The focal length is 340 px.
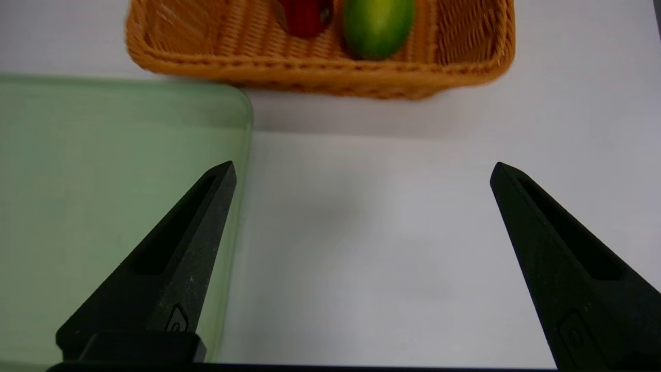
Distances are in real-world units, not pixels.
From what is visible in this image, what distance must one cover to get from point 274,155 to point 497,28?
212mm

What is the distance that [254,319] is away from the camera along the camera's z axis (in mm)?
282

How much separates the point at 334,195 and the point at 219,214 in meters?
0.210

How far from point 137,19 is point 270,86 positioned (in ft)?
0.392

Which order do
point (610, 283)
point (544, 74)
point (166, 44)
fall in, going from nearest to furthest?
point (610, 283), point (166, 44), point (544, 74)

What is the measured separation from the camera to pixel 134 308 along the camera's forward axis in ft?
0.208

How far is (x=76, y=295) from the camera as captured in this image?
0.289 meters

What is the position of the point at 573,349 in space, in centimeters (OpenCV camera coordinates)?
(5.3, 3.6, 7.4)

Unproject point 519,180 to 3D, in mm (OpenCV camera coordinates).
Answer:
(58, -3, 103)

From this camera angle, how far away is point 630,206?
29.8 centimetres

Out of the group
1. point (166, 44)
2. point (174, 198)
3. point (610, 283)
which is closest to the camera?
point (610, 283)

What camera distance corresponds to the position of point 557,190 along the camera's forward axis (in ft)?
0.997

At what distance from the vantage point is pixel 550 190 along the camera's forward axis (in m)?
0.304

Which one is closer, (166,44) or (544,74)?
(166,44)

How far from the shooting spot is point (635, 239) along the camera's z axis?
29.0 cm

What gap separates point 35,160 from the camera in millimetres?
322

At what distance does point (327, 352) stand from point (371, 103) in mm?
230

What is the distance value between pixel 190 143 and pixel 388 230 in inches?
8.08

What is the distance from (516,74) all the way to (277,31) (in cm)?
24.8

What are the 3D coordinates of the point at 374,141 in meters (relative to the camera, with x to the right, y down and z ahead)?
(0.039, -0.045, 0.322)

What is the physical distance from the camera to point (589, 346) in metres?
0.069

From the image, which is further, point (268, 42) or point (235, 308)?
point (268, 42)

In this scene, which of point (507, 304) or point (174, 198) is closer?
point (507, 304)
